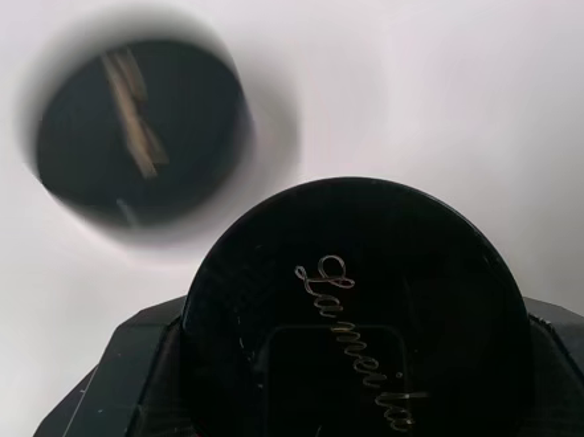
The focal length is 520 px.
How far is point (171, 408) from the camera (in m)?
0.071
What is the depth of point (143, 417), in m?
0.060
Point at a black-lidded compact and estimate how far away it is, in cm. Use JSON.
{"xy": [356, 348], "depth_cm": 7.6}
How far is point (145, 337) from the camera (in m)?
0.073
